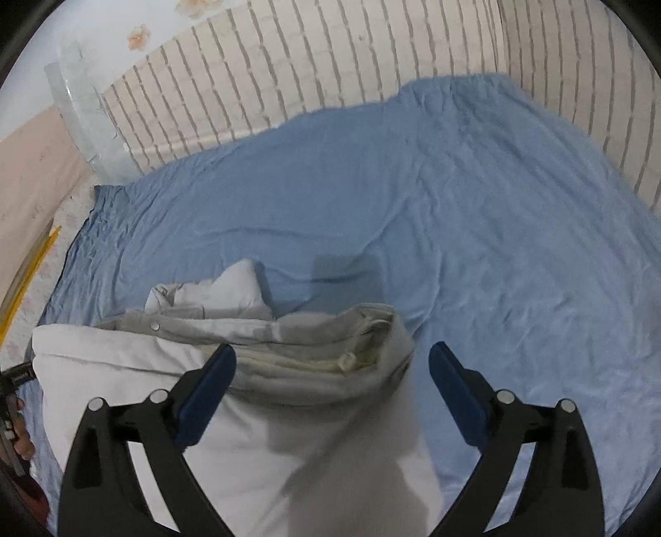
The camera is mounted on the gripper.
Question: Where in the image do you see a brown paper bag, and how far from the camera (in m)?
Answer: not in the image

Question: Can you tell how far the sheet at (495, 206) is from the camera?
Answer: around 0.38 m

